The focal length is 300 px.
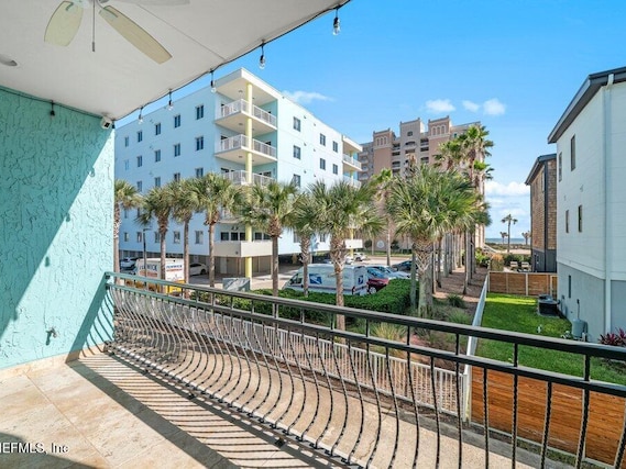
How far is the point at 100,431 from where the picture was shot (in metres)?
2.32

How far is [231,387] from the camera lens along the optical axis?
10.6 feet

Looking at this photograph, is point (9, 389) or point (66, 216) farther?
point (66, 216)

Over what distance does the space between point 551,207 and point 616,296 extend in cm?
1287

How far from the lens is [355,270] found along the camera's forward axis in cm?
1402

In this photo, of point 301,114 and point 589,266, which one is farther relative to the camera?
point 301,114

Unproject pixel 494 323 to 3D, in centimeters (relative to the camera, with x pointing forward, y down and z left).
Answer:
(1074, 311, -630)

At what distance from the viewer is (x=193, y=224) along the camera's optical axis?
69.7 ft

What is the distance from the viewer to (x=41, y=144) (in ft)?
11.4

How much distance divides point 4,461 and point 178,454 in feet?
4.00

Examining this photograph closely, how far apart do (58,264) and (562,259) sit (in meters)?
15.8

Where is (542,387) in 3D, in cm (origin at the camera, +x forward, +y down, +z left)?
(399, 197, -294)

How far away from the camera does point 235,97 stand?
65.8 ft

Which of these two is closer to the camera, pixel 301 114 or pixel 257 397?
pixel 257 397

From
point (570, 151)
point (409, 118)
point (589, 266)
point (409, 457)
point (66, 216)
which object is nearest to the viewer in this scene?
point (409, 457)

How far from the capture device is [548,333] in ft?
32.3

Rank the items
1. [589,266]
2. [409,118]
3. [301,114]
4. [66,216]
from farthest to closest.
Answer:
[409,118], [301,114], [589,266], [66,216]

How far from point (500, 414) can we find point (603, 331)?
576cm

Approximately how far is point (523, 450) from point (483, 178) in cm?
2559

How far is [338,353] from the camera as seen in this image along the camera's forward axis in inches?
237

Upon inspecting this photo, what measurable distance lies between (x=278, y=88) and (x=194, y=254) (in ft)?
44.0

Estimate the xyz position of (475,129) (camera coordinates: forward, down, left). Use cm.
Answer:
(1901, -655, -1003)

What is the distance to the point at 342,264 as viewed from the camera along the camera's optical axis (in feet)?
30.8
